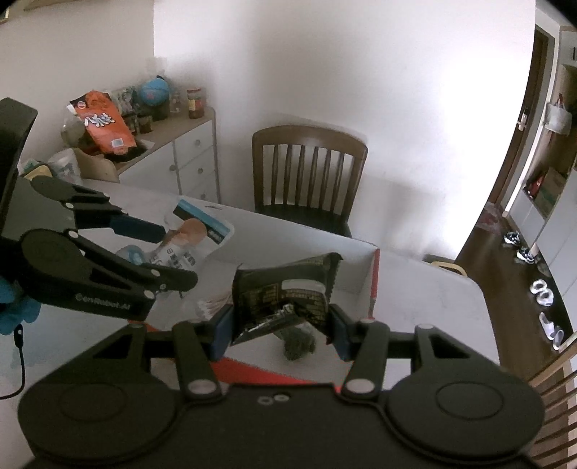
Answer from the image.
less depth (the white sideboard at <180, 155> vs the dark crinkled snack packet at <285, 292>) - the dark crinkled snack packet
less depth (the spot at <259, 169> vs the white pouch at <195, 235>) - the white pouch at <195, 235>
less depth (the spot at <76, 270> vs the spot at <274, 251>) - the spot at <76, 270>
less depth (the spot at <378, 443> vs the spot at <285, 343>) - the spot at <378, 443>
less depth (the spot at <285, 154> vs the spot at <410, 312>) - the spot at <410, 312>
